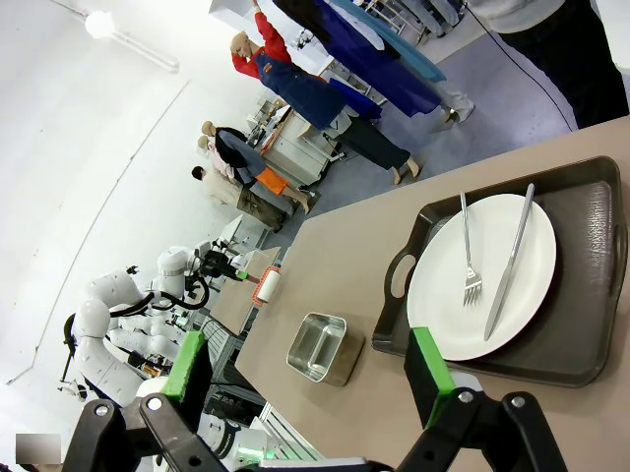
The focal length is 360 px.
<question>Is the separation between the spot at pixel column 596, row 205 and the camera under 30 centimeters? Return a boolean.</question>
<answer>False</answer>
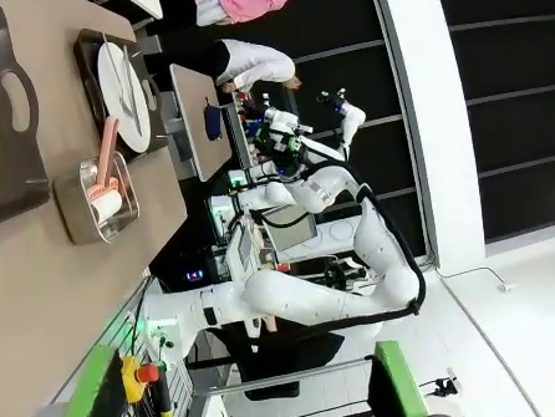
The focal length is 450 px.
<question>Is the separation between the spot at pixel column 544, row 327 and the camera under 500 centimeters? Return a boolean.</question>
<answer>True</answer>
